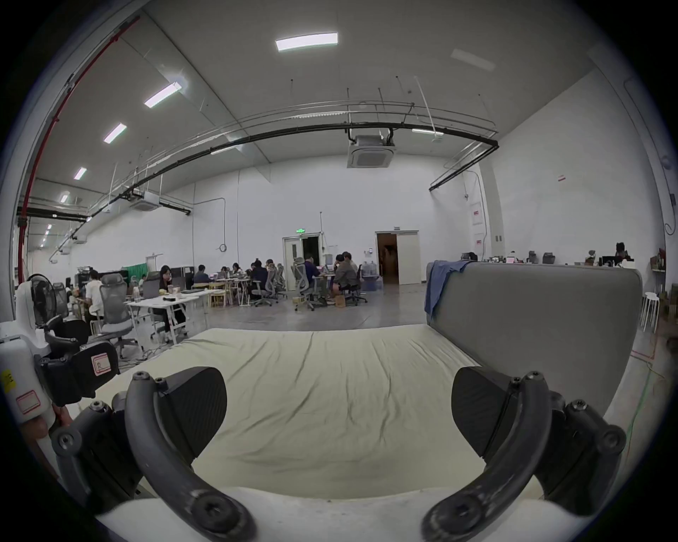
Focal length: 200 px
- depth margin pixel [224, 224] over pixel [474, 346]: 6.68 metres
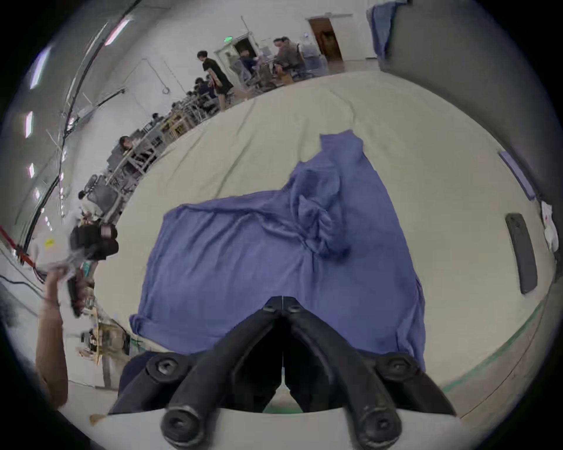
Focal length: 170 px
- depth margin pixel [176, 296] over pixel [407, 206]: 0.07 metres
